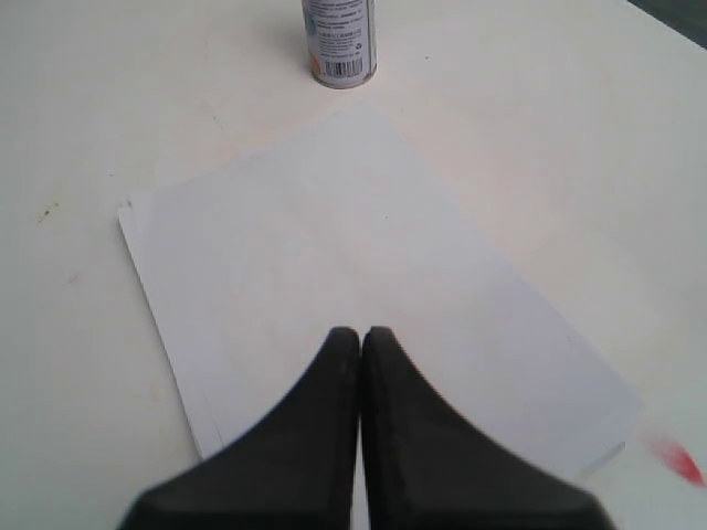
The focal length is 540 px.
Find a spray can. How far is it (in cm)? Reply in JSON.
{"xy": [339, 27], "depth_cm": 42.7}
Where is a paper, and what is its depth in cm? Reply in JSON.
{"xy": [329, 229], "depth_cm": 38.7}
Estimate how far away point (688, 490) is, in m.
0.282
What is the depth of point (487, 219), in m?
0.386
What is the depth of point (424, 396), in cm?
8.6
